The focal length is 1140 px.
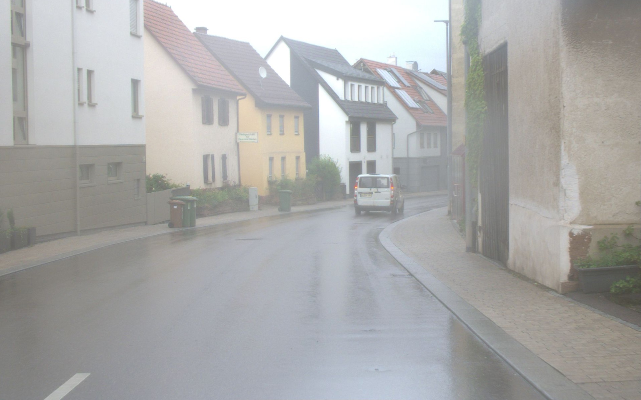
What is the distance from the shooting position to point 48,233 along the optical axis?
30.4 metres

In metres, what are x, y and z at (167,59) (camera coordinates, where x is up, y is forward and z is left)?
(6.02, 50.67, 6.67)

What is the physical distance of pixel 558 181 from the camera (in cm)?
1553

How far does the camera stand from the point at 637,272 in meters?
14.1

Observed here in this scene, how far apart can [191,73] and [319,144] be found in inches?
1148

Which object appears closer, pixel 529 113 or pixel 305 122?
pixel 529 113

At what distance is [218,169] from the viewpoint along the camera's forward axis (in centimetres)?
5309

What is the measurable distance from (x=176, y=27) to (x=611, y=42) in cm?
4127

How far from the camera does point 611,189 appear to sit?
1458 cm

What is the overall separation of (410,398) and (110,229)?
2858cm

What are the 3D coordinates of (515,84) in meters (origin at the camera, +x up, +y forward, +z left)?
(1.89, 19.48, -3.36)

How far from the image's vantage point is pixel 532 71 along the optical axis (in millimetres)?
17632

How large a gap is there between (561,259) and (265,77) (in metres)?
51.1

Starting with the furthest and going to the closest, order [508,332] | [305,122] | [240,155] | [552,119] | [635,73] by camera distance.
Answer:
[305,122], [240,155], [552,119], [635,73], [508,332]

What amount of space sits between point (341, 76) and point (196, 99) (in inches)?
1182

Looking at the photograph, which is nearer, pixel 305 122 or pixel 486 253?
pixel 486 253

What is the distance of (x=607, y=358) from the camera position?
9.58 metres

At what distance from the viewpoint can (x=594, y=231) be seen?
14.6 metres

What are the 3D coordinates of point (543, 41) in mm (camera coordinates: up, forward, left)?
(2210, 16449, -3240)

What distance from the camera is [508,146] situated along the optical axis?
20470mm

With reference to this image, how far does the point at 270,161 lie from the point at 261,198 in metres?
7.71

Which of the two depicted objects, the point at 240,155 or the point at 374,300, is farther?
the point at 240,155

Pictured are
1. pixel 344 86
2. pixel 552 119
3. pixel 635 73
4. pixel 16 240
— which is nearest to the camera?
pixel 635 73
